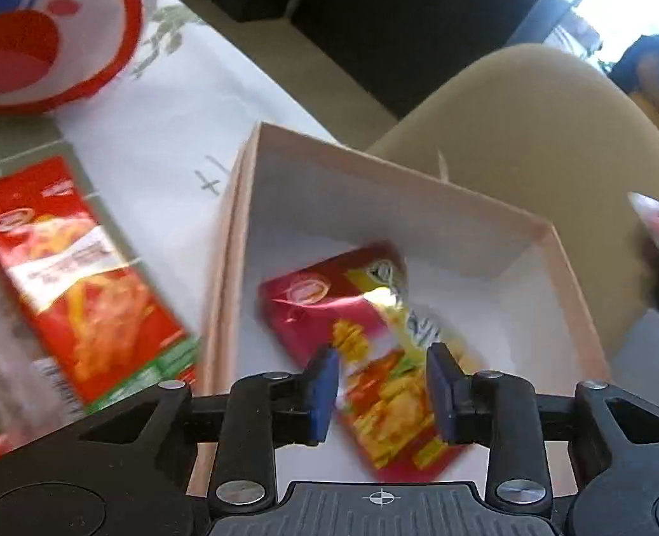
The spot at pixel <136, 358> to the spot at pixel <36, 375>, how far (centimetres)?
4.6 centimetres
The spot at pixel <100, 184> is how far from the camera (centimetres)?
23.8 centimetres
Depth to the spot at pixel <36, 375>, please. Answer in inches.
6.4 inches
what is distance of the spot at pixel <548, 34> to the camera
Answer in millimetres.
1743 millimetres
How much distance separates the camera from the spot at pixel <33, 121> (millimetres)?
239 millimetres
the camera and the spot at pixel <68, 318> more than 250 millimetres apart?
no
